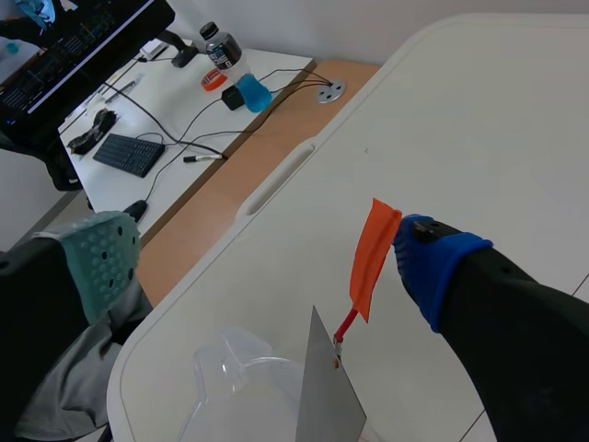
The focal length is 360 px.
What's the depth of the keyboard at (134, 154) in this frame?
=> 1093 millimeters
How far from the camera would you say the surface at (162, 202) is?
=> 891 millimeters
From this vantage point, how far off is the surface at (152, 374)?
=> 322 millimeters
Checking: how far is the surface at (271, 162) from my camera right now?
=> 783 millimeters
Please tell me the depth of the surface at (243, 309) as seen from the camera.
=> 316 millimeters
Kindly provide the distance between the keyboard at (134, 154) and the surface at (271, 162).
=> 544 millimeters
